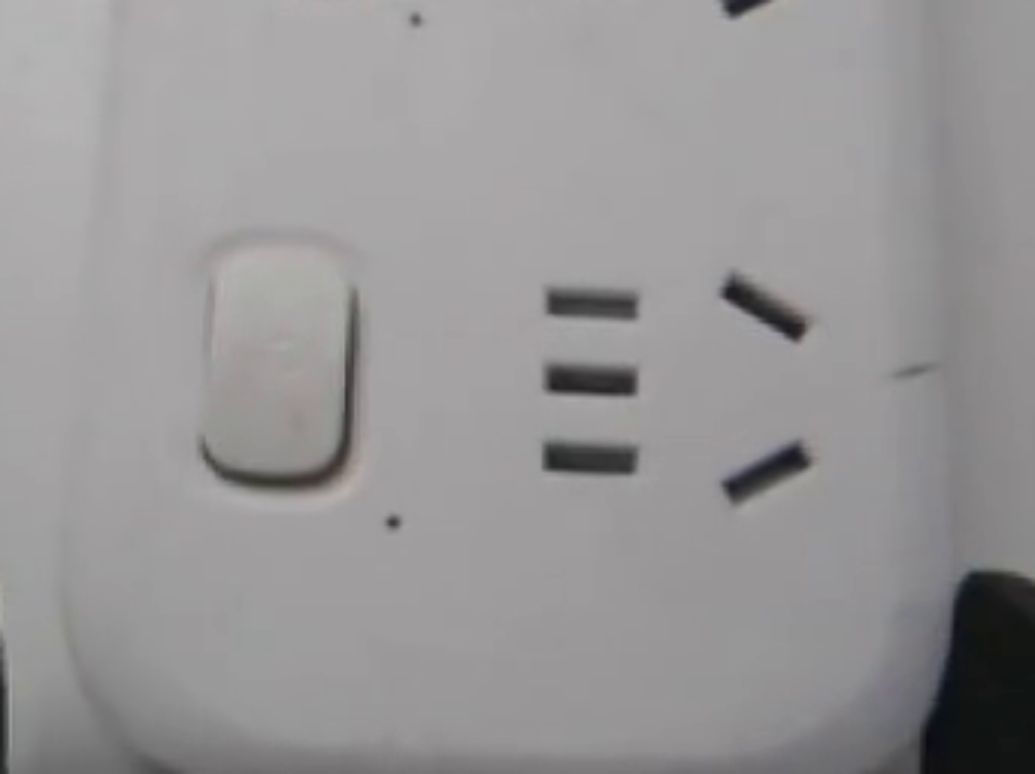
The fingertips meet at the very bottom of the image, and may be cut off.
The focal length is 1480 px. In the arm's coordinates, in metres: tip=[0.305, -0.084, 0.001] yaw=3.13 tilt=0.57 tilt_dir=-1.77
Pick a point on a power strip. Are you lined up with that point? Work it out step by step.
Power strip: pixel (512, 464)
Going straight down, the gripper lands at: (484, 740)
Error right in the image ≈ 0.001 m
Error up in the image ≈ 0.021 m
Image right, in the arm's axes = (cos(yaw), sin(yaw)) = (cos(3.13), sin(3.13)) = (-1.000, 0.012)
Image up, in the arm's axes = (-sin(yaw), cos(yaw)) = (-0.012, -1.000)
Move = error right × image right + error up × image up = 0.001 × (-1.000, 0.012) + 0.021 × (-0.012, -1.000) = (-0.001, -0.021) m
Goal = tip + move = (0.305, -0.084) + (-0.001, -0.021) = (0.304, -0.105) m
Distance to move = √((-0.001)² + (-0.021)²) = 0.021 m
Lined up (within 0.02 m)? 0.021 ≥ 0.02, so no
